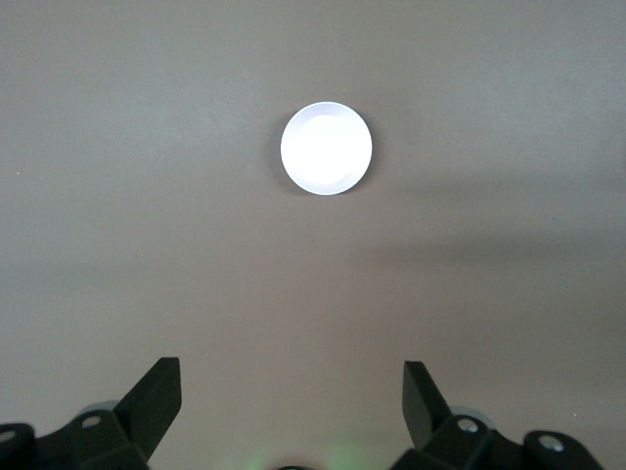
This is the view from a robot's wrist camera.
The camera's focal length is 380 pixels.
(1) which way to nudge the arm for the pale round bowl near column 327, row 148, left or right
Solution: Right for the pale round bowl near column 327, row 148.
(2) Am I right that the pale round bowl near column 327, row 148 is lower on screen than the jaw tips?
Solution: No.
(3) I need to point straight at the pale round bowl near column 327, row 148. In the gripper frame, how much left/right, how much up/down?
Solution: Move the gripper 0.025 m right and 0.157 m up.
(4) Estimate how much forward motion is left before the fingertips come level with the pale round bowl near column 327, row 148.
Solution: Approx. 0.385 m.
